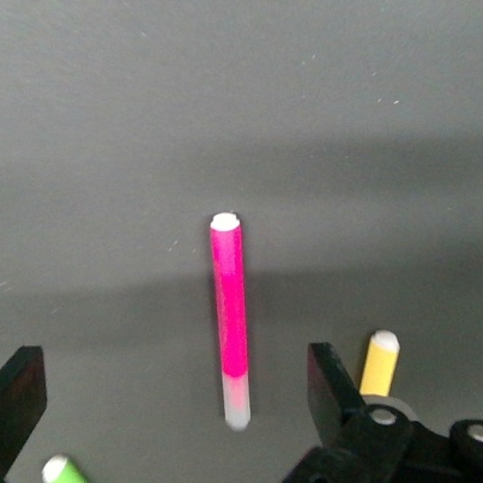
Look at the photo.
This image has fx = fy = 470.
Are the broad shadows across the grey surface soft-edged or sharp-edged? Soft-edged
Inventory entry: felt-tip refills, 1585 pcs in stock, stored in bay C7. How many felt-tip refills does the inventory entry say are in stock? 1585 pcs
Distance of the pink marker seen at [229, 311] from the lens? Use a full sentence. From the viewpoint of this photo, the pink marker seen at [229, 311] is 25.1 cm away.
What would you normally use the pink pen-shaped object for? Drawing, colouring or writing
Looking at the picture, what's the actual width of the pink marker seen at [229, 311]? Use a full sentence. The breadth of the pink marker seen at [229, 311] is about 1.6 cm.
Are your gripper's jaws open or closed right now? Your gripper's jaws are open, with a wide gap between them.
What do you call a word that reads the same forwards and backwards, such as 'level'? A word that reads the same both ways is called a palindrome.
